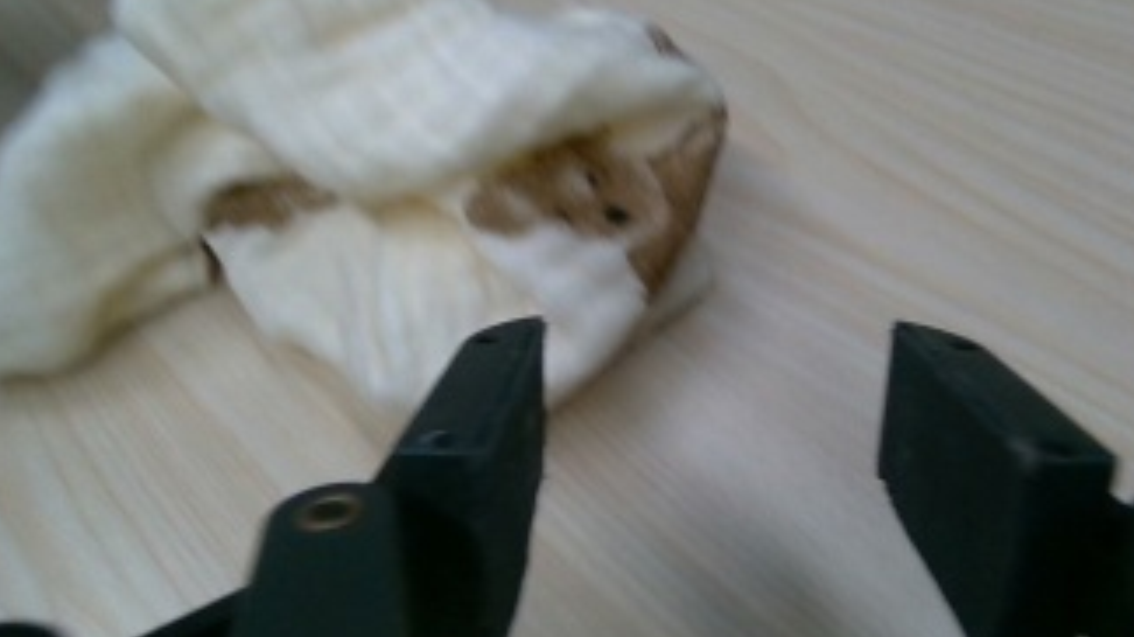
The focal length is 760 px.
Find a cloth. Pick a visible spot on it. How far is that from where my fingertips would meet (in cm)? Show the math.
Where the fingertips would meet: pixel (699, 362), depth ≈ 11.2 cm
Cloth: pixel (337, 138), depth ≈ 13.0 cm
Ahead = object depth − fingertip depth = 13.0 − 11.2 = 1.8 cm
Right of the fingertips ≈ -6.1 cm
Down from the fingertips ≈ -3.8 cm
Straight-line distance = √(ahead² + right² + down²) = √(1.8² + (-6.1)² + (-3.8)²) = 7.4 cm
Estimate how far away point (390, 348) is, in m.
0.142
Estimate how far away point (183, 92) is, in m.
0.151
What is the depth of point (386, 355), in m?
0.141
